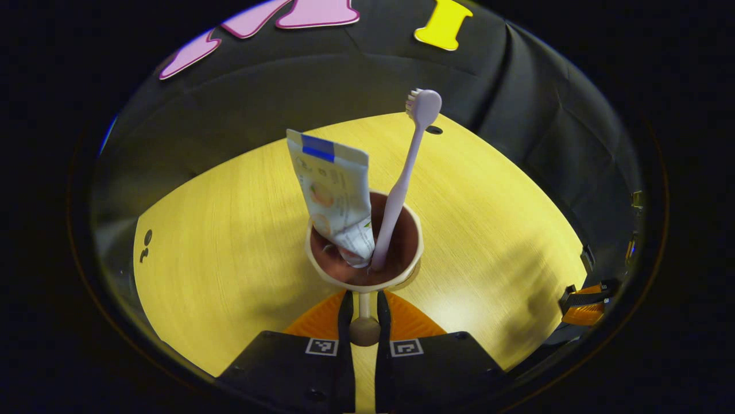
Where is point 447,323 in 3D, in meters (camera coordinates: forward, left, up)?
(0.176, -0.103, -0.159)

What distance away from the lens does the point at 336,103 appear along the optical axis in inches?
13.44

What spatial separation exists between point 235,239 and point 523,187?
0.623m

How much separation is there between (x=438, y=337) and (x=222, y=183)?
0.438 meters

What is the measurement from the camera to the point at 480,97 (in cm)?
44.6

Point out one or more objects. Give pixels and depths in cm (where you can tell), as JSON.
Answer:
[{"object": "beige cup", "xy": [365, 275]}, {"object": "white toothpaste tube", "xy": [336, 195], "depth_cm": 8.5}, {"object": "pale lilac toothbrush", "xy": [402, 184], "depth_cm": 11.8}]

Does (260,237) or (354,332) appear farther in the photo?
(260,237)

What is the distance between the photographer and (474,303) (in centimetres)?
19.0

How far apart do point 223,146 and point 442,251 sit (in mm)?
475

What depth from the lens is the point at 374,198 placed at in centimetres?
13.9

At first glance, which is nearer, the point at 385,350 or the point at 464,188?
the point at 385,350

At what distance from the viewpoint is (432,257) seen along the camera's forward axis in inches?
9.18

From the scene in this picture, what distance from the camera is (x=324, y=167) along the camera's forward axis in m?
0.073

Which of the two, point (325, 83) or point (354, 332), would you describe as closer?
point (354, 332)

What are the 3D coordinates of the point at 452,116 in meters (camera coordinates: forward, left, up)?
(0.520, -0.308, 0.388)

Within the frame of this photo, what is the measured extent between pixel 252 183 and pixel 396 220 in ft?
0.992

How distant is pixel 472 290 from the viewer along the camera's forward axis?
0.202 m

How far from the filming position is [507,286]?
19.8 cm
